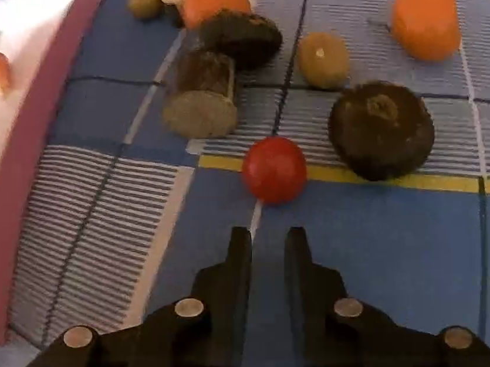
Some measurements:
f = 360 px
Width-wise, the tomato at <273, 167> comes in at 0.024 meters.
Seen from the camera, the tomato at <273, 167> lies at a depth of 0.130 meters.
